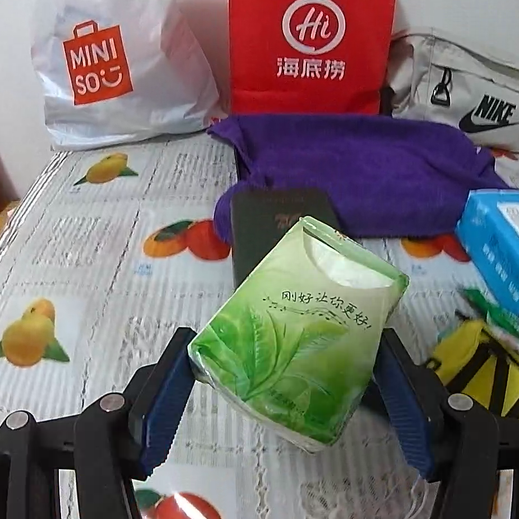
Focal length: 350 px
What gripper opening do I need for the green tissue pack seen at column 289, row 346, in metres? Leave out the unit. 0.050
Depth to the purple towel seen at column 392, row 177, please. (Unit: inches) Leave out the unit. 15.9
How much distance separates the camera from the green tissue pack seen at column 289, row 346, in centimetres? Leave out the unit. 10.0
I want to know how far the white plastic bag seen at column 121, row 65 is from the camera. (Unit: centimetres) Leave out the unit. 32.7
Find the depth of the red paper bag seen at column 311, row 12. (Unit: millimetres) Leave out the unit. 379
